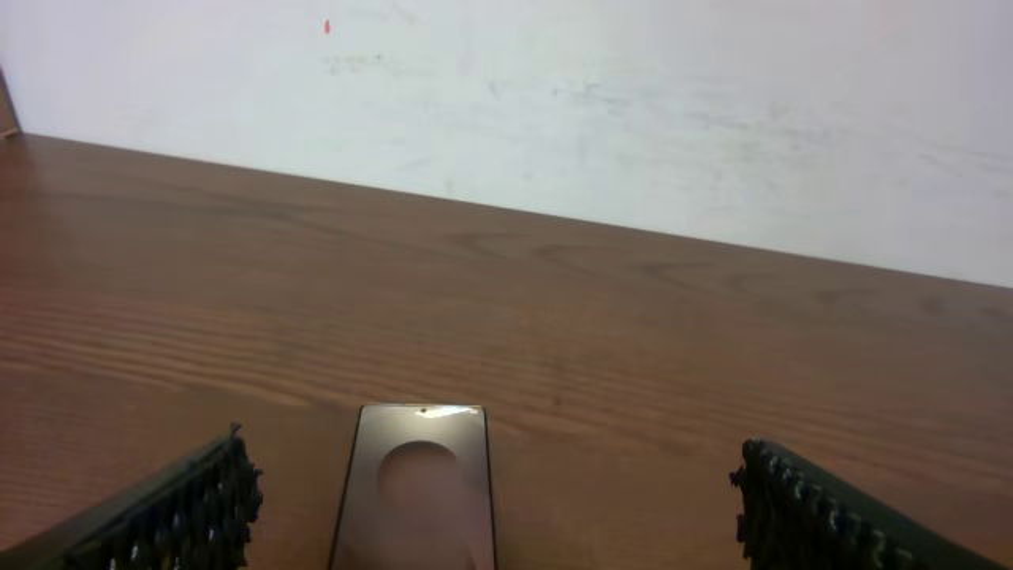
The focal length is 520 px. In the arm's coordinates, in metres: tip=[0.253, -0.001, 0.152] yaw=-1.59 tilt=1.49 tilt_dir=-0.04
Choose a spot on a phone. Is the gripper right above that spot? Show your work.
Phone: pixel (417, 524)
Spot straight below the gripper: below the picture
Gap right in the picture: about -0.019 m
Gap up in the picture: about 0.094 m
Picture right, in the arm's axes = (cos(yaw), sin(yaw)) = (cos(-1.59), sin(-1.59)) = (-0.019, -1.000)
Picture up, in the arm's axes = (-sin(yaw), cos(yaw)) = (1.000, -0.019)
Move = gap right * picture right + gap up * picture up = -0.019 * (-0.019, -1.000) + 0.094 * (1.000, -0.019) = (0.094, 0.017) m
Goal = tip + move = (0.253, -0.001) + (0.094, 0.017) = (0.347, 0.016) m
Distance to move = sqrt(0.094^2 + 0.017^2) = 0.096 m
Lined up (within 0.02 m)? 0.096 >= 0.02, so no
